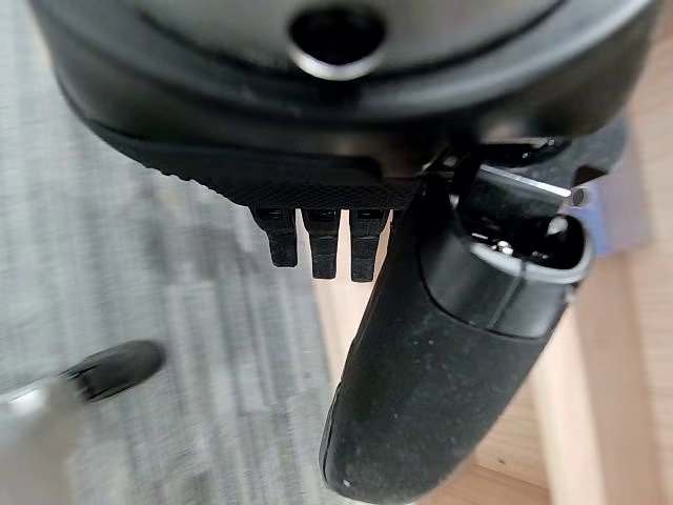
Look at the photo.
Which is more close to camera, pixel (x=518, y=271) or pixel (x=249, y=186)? pixel (x=518, y=271)
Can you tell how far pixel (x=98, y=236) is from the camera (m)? 0.504 m
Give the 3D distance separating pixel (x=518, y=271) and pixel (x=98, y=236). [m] 0.622 m
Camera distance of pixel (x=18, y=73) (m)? 0.468 m
